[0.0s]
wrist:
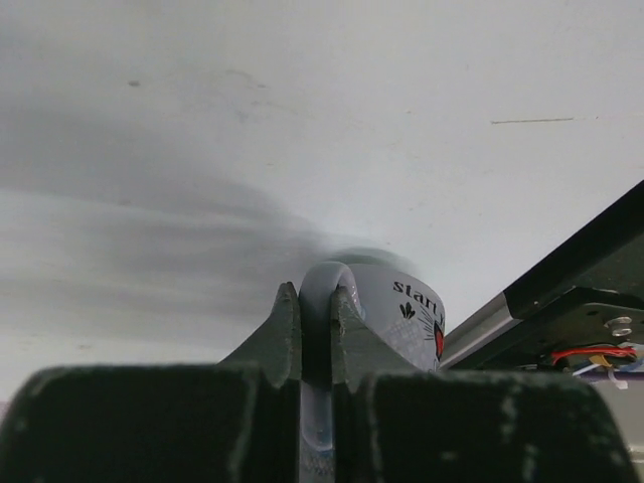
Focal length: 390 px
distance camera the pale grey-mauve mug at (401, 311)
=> That's 17.2 cm.
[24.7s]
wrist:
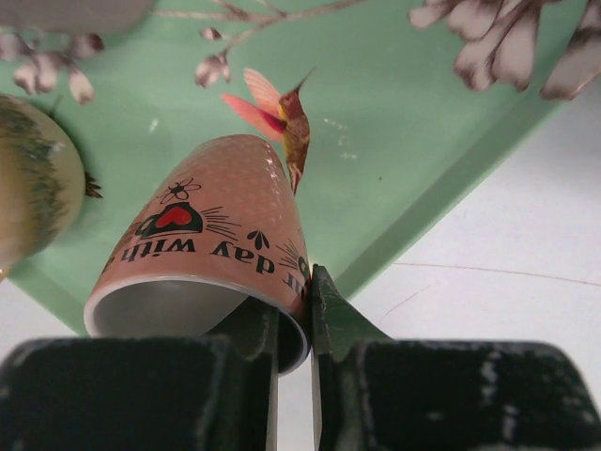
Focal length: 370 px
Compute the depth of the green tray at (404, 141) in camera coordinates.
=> Close to 18.6 cm.
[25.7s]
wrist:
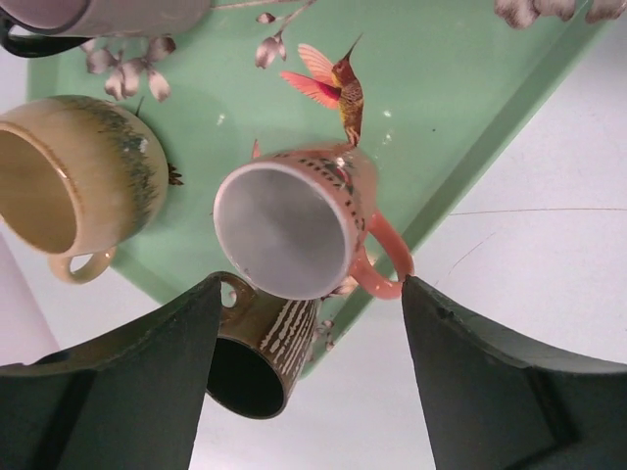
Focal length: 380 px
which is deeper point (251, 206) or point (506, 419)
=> It's point (251, 206).
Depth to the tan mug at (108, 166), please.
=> Estimated at 22.3 cm.
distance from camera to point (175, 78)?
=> I'd say 25.8 cm.
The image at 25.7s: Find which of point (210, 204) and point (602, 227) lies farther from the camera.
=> That's point (210, 204).
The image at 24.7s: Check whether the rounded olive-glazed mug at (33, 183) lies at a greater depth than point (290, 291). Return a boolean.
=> true
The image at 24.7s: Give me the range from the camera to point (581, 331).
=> 20.4 cm.
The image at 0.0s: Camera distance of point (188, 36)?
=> Approximately 10.9 cm.
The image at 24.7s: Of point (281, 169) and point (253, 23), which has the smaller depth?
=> Point (281, 169) is closest.
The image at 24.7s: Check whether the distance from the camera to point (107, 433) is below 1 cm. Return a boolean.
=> false
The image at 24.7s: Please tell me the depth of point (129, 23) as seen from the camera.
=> 19.3 cm from the camera.
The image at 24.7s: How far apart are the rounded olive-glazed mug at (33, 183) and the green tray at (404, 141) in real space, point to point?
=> Approximately 19.4 cm.
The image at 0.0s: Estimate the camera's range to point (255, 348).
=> That's 8.6 cm.
